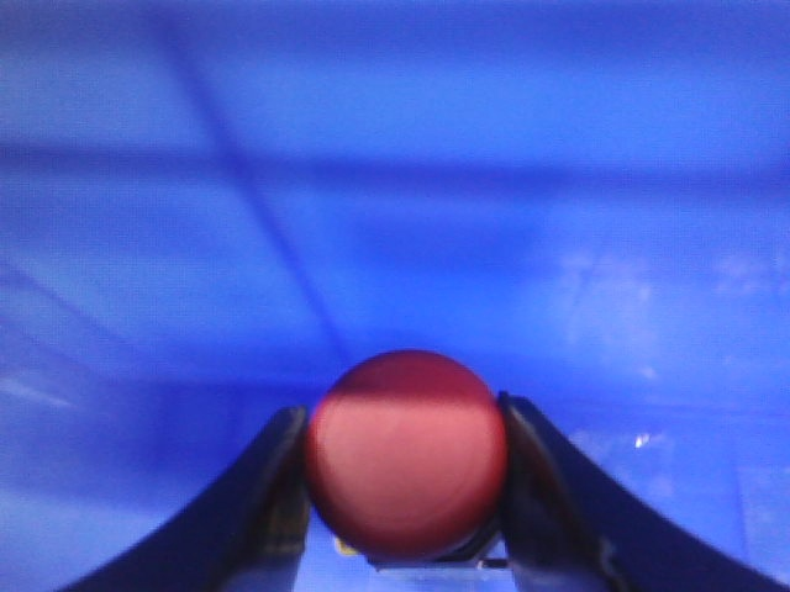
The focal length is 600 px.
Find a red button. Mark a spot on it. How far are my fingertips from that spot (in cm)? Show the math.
Where the fingertips would meet: at (403, 447), depth ≈ 11.7 cm
Red button: at (407, 450), depth ≈ 9.6 cm
Ahead = object depth − fingertip depth = 9.6 − 11.7 = -2.1 cm
Right of the fingertips ≈ 0.1 cm
Down from the fingertips ≈ -0.5 cm
Total distance = √(ahead² + right² + down²) = √((-2.1)² + 0.1² + (-0.5)²) = 2.2 cm
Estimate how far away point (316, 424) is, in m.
0.10
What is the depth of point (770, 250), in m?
0.09
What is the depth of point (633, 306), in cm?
11.0
